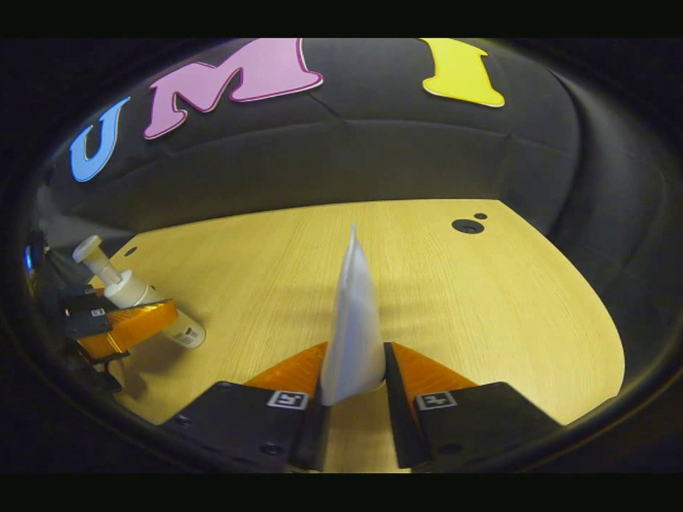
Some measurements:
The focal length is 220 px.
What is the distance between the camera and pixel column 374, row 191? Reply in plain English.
About 433 millimeters from the camera.
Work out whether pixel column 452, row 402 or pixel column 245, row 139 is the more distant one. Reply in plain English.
The more distant is pixel column 245, row 139.
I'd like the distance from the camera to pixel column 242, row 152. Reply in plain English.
Depth: 336 millimeters.
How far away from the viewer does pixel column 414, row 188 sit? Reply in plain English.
I'd estimate 420 millimeters.
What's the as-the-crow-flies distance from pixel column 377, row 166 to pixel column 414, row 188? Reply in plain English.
About 101 millimeters, straight-line.
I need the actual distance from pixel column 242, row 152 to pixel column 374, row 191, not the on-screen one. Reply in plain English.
That's roughly 292 millimeters.
